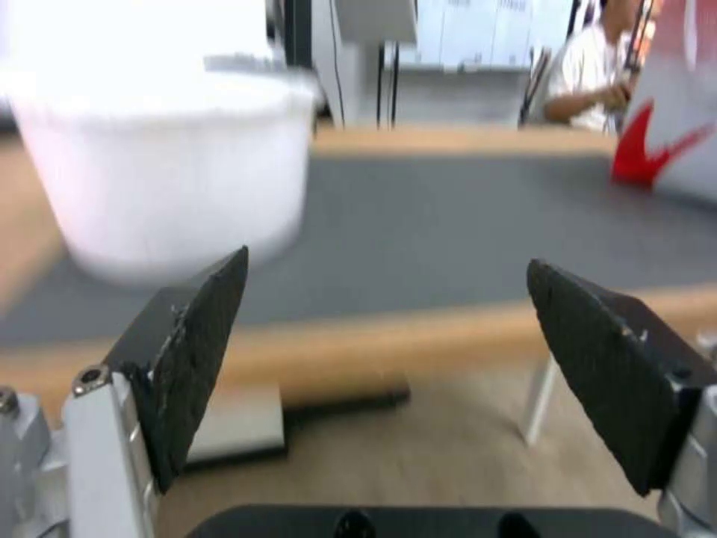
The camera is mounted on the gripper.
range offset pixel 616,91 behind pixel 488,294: 144.2 centimeters
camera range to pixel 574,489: 109.1 centimeters
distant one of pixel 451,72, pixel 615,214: pixel 451,72
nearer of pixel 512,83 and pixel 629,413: pixel 629,413
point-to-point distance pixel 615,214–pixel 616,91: 169.9 centimeters
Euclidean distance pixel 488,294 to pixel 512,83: 357.5 centimeters
